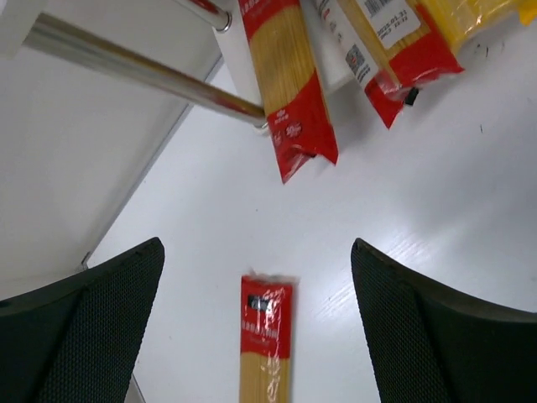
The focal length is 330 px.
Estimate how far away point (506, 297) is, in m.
0.338
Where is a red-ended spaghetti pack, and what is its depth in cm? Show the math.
Position in the image: (274, 27)
Endpoints: (260, 91), (317, 77)
Size in the image = √((317 - 260)² + (91 - 77)²) = 59 px
Actual size ≈ 7.1 cm
Depth = focal length · actual size / size in the image = 330 · 7.1 / 59 = 39.7 cm
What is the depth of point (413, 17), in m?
0.293
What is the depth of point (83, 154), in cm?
57.5
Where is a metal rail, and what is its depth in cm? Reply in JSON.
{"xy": [53, 37], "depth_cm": 18.6}
